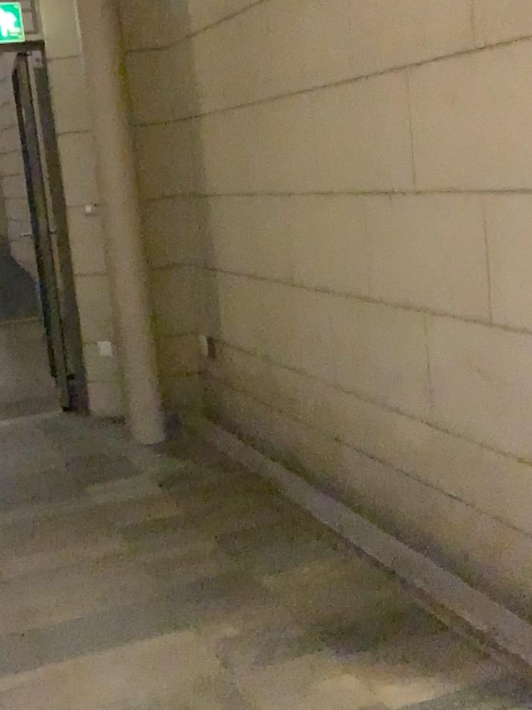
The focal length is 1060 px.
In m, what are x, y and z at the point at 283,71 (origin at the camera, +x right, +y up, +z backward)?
(0.07, 1.16, -4.28)

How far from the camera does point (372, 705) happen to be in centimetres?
275

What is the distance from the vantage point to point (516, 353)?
3.10 meters

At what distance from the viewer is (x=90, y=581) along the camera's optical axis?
3695mm

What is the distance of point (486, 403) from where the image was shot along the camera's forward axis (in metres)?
3.29

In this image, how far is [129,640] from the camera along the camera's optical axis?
3210 millimetres

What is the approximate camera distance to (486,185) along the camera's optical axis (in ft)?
10.1

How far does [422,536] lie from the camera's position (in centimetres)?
375

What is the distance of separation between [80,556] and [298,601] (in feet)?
3.13

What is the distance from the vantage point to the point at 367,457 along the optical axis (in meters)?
4.11

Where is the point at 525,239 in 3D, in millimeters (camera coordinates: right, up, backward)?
(722, 321, -2952)

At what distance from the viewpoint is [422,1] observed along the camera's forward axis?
10.6 ft

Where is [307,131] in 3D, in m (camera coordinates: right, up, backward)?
(0.17, 0.89, -4.16)
